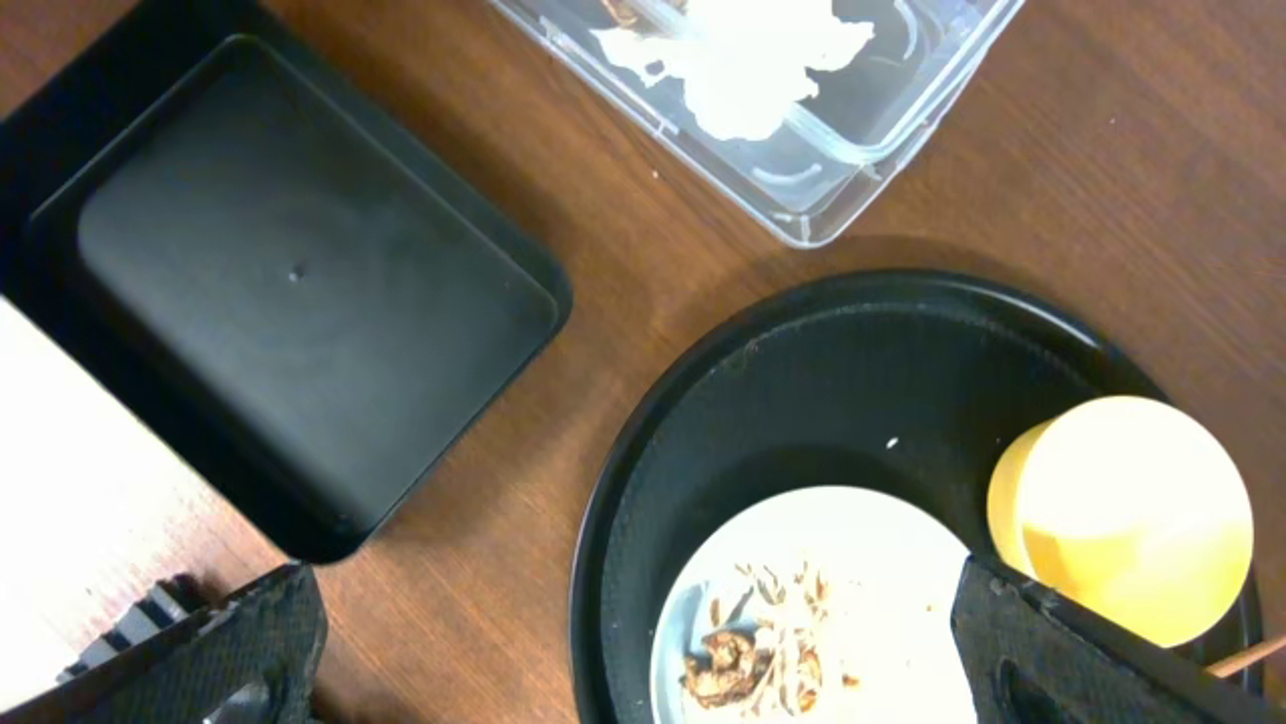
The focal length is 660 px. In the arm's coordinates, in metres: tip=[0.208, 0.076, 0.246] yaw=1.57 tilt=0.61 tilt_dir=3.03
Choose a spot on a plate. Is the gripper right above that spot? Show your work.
Plate: at (850, 533)
Going straight down, the gripper lands at: (607, 499)
Error right in the picture ~ 0.129 m
Error up in the picture ~ -0.018 m
Picture right, in the arm's axes = (cos(yaw), sin(yaw)) = (cos(1.57), sin(1.57)) = (0.001, 1.000)
Picture up, in the arm's axes = (-sin(yaw), cos(yaw)) = (-1.000, 0.001)
Move = error right * picture right + error up * picture up = 0.129 * (0.001, 1.000) + (-0.018) * (-1.000, 0.001) = (0.018, 0.129) m
New position = tip + move = (0.208, 0.076) + (0.018, 0.129) = (0.226, 0.205) m
Distance to move = sqrt(0.018**2 + 0.129**2) = 0.130 m
Lined up (within 0.02 m)? 0.130 >= 0.02, so no
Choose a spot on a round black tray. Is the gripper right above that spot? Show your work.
Round black tray: at (873, 381)
Going straight down, the gripper lands at: (607, 499)
Error right in the picture ~ 0.148 m
Error up in the picture ~ 0.065 m
Picture right, in the arm's axes = (cos(yaw), sin(yaw)) = (cos(1.57), sin(1.57)) = (0.001, 1.000)
Picture up, in the arm's axes = (-sin(yaw), cos(yaw)) = (-1.000, 0.001)
Move = error right * picture right + error up * picture up = 0.148 * (0.001, 1.000) + 0.065 * (-1.000, 0.001) = (-0.065, 0.148) m
New position = tip + move = (0.208, 0.076) + (-0.065, 0.148) = (0.143, 0.224) m
Distance to move = sqrt((-0.065)**2 + 0.148**2) = 0.162 m
Lined up (within 0.02 m)? 0.162 >= 0.02, so no
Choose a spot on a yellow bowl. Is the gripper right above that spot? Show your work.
Yellow bowl: at (1118, 503)
Going straight down, the gripper lands at: (607, 499)
Error right in the picture ~ 0.279 m
Error up in the picture ~ -0.002 m
Picture right, in the arm's axes = (cos(yaw), sin(yaw)) = (cos(1.57), sin(1.57)) = (0.001, 1.000)
Picture up, in the arm's axes = (-sin(yaw), cos(yaw)) = (-1.000, 0.001)
Move = error right * picture right + error up * picture up = 0.279 * (0.001, 1.000) + (-0.002) * (-1.000, 0.001) = (0.002, 0.279) m
New position = tip + move = (0.208, 0.076) + (0.002, 0.279) = (0.210, 0.355) m
Distance to move = sqrt(0.002**2 + 0.279**2) = 0.279 m
Lined up (within 0.02 m)? 0.279 >= 0.02, so no
